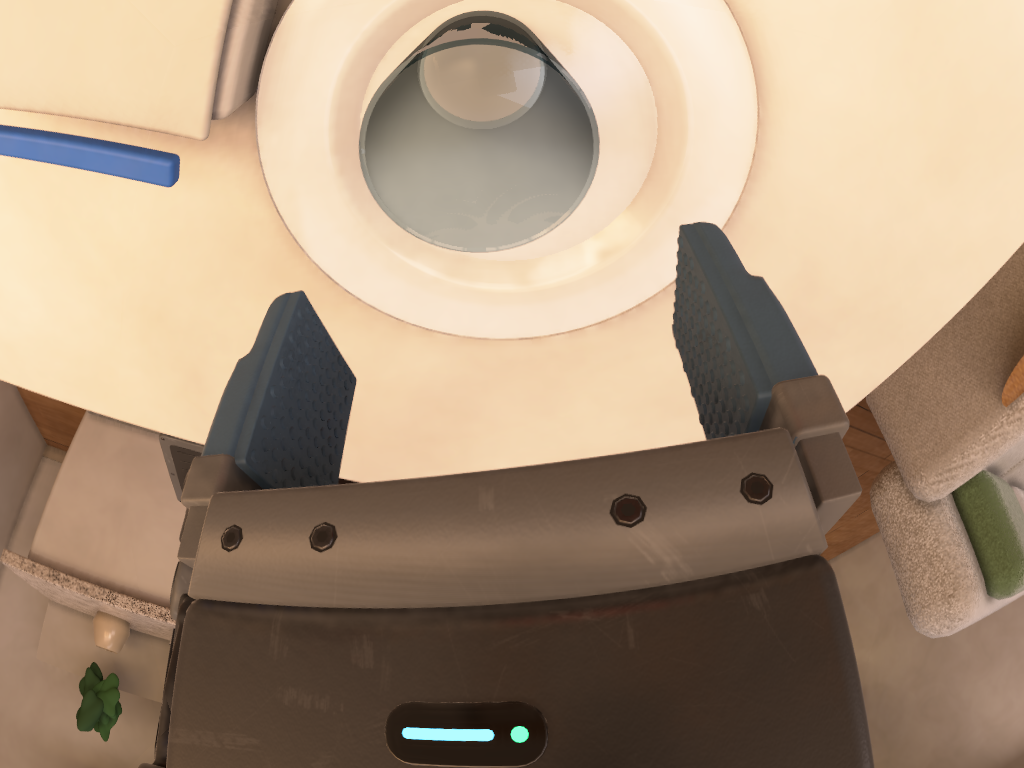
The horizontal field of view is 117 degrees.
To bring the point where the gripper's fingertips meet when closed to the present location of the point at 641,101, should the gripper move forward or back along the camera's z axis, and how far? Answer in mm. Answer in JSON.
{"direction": "forward", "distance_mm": 92}

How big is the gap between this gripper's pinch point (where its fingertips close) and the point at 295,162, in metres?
0.170

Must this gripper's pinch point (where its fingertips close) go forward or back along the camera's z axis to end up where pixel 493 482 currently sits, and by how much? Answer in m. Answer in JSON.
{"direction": "back", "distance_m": 0.062}

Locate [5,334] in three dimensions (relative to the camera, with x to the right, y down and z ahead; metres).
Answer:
(-0.493, -0.048, 0.306)

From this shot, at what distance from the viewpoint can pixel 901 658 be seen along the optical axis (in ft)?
9.887

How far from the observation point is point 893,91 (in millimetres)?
202

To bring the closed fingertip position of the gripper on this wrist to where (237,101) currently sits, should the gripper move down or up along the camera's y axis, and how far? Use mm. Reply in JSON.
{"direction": "up", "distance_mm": 111}

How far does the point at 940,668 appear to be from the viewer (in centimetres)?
262.0

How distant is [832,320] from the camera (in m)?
0.351

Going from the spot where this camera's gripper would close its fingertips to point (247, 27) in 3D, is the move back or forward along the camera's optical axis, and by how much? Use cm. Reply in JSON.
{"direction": "forward", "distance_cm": 2.2}

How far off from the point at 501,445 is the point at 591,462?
39.7 centimetres

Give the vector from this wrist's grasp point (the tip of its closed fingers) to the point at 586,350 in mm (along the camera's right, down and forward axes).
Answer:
(60, -5, 239)

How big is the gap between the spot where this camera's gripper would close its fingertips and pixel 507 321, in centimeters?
18.8

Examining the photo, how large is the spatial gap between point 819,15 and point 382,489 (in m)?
0.297

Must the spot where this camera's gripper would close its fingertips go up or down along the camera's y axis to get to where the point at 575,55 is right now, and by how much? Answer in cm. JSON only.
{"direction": "up", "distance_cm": 13.8}

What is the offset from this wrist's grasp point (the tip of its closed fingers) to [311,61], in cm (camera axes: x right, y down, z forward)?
(-8.8, -12.9, 5.4)

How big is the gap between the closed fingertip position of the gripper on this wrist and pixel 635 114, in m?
0.169

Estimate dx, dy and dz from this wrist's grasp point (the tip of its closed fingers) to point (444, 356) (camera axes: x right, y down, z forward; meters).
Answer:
(-0.046, -0.001, 0.238)

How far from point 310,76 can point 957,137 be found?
0.402 meters

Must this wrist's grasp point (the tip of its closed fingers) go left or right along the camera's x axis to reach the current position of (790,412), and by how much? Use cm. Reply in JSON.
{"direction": "right", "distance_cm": 4.9}
